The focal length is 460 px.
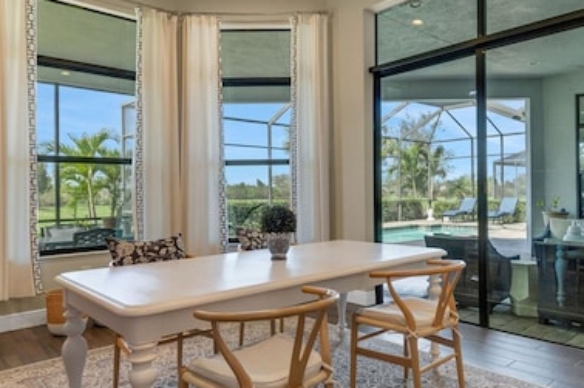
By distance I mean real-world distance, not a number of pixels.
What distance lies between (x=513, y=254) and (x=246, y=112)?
3.10 meters

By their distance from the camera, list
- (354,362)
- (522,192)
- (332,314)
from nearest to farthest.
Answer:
1. (354,362)
2. (522,192)
3. (332,314)

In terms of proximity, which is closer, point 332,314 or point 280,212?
point 280,212

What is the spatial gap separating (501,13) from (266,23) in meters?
2.44

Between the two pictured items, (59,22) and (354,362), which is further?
(59,22)

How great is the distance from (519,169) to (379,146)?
1530 millimetres

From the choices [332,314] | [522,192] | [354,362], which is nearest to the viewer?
[354,362]

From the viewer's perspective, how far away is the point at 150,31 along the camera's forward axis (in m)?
4.78

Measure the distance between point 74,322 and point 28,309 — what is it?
2.41 metres

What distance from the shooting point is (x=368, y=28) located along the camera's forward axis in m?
4.66

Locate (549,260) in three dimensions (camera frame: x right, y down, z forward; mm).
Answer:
(1988, 511, 3380)

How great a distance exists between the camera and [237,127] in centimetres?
515

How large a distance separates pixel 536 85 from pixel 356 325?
2.39 m

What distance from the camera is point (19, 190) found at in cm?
409

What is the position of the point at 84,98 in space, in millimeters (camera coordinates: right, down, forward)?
(-1970, -928, 4724)

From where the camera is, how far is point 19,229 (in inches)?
160

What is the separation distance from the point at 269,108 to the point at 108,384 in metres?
3.18

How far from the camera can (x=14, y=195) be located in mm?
4059

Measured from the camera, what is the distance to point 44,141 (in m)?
4.49

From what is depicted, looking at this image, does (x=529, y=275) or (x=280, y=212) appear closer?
(x=280, y=212)

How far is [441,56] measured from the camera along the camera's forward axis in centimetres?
404

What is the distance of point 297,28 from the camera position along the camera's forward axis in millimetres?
4874

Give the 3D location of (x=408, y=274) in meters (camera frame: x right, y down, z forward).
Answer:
(0.59, 0.40, 2.28)
